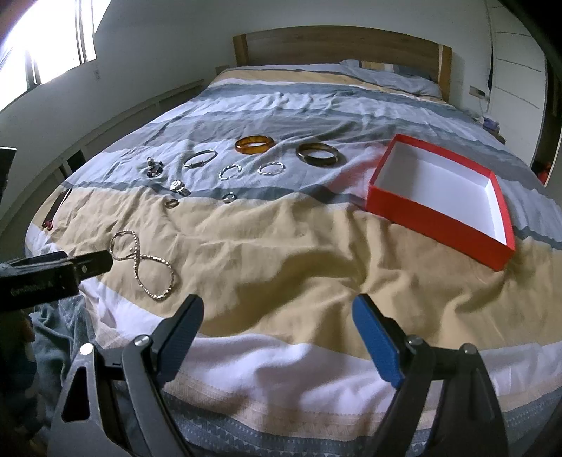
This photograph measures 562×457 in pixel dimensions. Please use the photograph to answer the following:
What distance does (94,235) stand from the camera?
0.876 ft

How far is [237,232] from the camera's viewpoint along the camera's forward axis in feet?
0.744

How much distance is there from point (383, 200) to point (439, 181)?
6.47 inches

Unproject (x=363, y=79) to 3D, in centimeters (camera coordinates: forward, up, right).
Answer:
(106.5, 103.7, 56.8)

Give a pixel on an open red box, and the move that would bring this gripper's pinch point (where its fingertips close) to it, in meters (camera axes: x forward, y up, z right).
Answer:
(438,196), offset (0.120, 0.095, 0.237)

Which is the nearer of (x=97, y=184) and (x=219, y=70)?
(x=97, y=184)

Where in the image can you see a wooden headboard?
[337,46]

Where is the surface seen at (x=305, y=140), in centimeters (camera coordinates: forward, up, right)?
(37.7, 18.0, 5.3)

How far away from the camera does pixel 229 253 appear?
0.197 metres

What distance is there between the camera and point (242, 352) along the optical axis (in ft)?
0.450

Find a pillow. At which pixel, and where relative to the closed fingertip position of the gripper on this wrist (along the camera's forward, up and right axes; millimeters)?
(390, 75), offset (902, 1151, 780)

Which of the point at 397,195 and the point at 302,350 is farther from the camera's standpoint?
the point at 397,195

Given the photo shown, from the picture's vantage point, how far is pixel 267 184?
0.288 meters

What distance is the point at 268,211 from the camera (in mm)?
237

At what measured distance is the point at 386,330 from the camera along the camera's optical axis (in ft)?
0.248

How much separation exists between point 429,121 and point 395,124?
227 mm

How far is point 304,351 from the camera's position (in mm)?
132

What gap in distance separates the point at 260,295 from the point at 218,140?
0.402 metres

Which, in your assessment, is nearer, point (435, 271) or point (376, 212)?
point (435, 271)

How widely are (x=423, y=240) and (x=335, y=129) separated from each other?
1.033 ft
